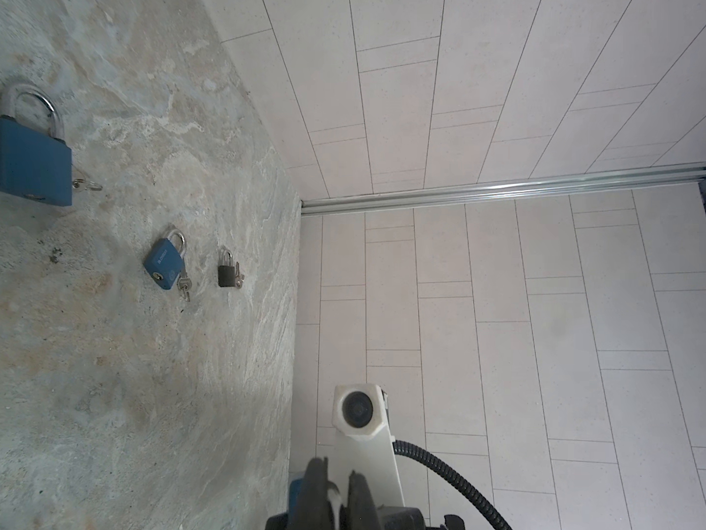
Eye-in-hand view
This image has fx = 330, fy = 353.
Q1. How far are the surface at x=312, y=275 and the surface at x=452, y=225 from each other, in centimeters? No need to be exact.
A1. 39 cm

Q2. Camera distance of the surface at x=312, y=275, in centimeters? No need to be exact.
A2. 90 cm

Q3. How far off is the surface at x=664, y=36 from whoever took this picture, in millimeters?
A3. 560 mm

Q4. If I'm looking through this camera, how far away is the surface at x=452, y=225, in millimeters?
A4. 896 mm

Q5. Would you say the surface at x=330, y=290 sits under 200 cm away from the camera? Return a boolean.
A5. true

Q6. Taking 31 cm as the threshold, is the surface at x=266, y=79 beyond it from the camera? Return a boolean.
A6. true

